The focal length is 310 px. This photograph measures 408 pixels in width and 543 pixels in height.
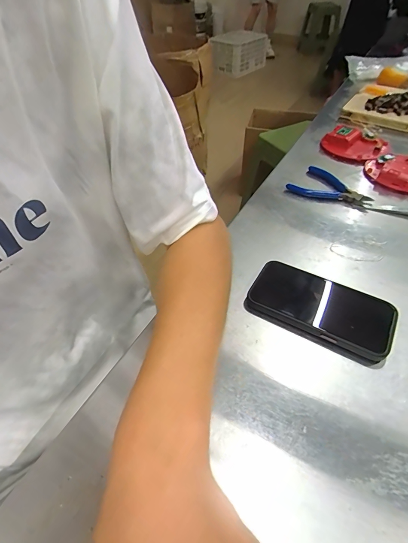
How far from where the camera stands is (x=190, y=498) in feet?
0.510

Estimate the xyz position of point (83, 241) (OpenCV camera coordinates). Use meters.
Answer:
(-0.107, -0.027, 0.277)

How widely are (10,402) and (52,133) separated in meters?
0.241

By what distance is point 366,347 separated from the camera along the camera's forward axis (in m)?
0.303

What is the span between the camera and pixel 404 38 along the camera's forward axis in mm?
957

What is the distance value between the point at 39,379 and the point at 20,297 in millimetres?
104

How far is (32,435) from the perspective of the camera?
310 mm

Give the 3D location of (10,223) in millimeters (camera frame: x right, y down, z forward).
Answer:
(-125, -31, 202)

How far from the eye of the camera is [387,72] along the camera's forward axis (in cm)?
75.9

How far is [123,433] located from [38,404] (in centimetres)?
18.2

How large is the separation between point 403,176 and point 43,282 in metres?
0.526

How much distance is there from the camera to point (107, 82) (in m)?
0.201

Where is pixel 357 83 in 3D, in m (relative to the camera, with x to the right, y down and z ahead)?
(0.419, -0.515, 0.852)

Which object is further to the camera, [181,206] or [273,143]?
[273,143]

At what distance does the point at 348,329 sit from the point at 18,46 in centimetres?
33.9

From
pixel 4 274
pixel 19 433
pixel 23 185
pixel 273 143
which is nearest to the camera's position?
pixel 23 185

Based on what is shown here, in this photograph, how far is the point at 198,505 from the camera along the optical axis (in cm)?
15.4

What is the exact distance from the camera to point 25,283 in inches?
9.81

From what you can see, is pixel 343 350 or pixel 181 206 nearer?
pixel 181 206

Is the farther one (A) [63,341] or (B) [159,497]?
(A) [63,341]

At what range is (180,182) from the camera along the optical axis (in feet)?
0.893

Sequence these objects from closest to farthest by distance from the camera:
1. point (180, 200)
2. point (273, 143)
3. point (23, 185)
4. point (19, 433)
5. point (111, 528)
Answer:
point (111, 528) → point (23, 185) → point (180, 200) → point (19, 433) → point (273, 143)

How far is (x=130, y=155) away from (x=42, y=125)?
0.208ft
